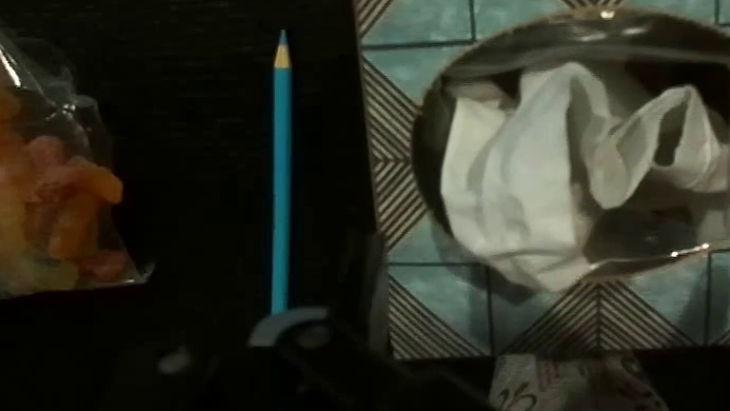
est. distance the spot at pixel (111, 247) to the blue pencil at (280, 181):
7.7 centimetres.
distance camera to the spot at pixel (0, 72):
31.5 centimetres.
